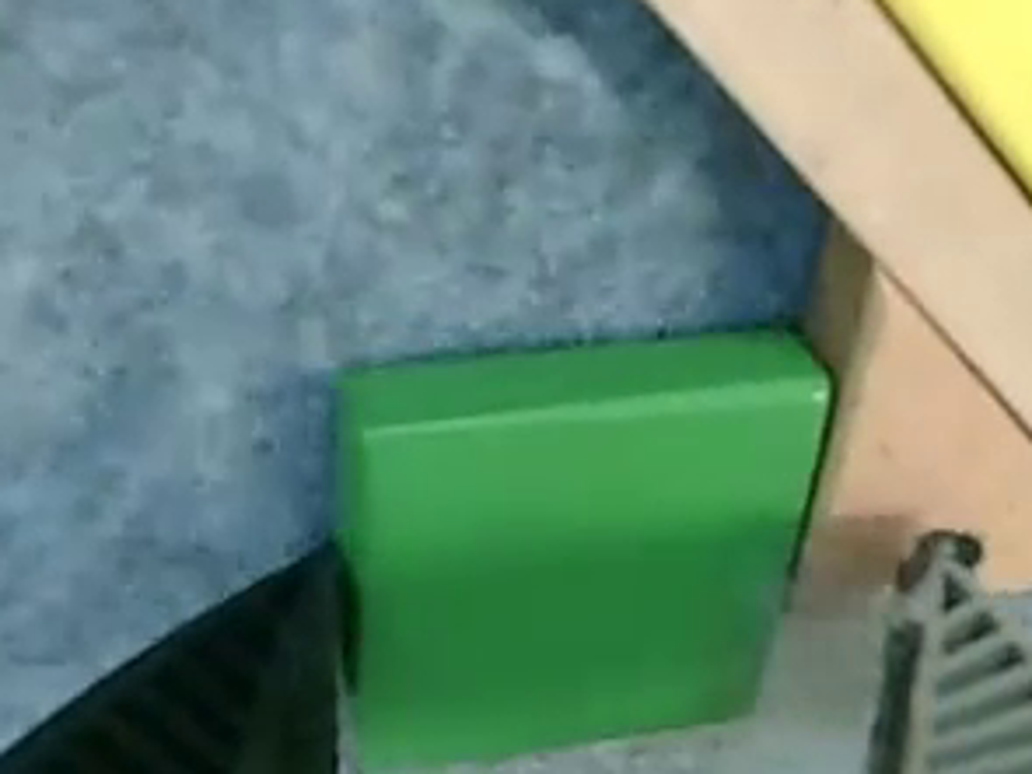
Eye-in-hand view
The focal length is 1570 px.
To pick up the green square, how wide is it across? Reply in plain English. Width-wise, the green square comes in at 0.035 metres.
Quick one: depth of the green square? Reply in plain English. Along the camera's viewing axis, the green square is 0.114 metres out.
